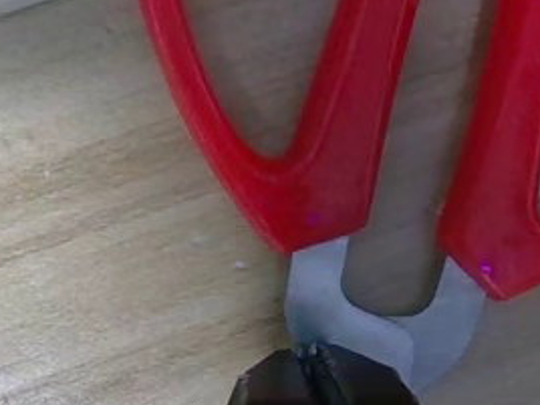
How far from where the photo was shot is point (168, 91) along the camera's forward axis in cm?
10.3

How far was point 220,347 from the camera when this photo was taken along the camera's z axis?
0.104 m

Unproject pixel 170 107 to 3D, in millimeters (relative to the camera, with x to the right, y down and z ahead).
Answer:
(-13, -12, 103)

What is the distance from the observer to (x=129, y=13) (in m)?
0.103

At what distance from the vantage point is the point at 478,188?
0.100 meters

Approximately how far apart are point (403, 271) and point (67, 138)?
0.047 m

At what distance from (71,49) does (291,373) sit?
49mm

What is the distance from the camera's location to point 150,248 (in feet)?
0.338

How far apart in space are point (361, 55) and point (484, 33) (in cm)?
2.0

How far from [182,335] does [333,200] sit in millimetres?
26

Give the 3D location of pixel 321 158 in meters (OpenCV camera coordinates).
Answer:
(0.006, -0.005, 0.099)

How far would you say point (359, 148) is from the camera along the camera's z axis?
0.329ft

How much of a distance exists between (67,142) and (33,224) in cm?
1.1

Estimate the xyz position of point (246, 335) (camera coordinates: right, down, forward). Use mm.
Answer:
(-3, 18, 104)

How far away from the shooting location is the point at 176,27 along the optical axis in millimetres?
94

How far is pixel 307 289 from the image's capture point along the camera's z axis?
101 millimetres

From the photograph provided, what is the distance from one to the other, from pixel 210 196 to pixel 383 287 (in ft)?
0.085

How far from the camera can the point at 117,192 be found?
0.102 m
